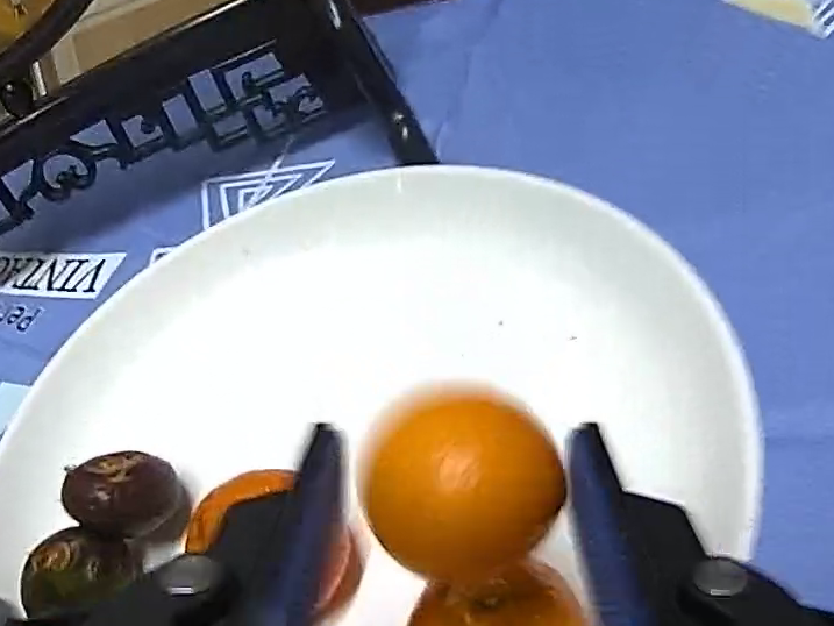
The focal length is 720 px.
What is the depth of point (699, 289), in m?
0.20
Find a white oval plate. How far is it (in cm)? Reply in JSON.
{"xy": [332, 299], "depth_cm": 27.7}
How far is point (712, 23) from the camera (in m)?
0.36
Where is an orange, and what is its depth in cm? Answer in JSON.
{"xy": [461, 483], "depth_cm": 10.6}
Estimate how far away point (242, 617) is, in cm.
7.3
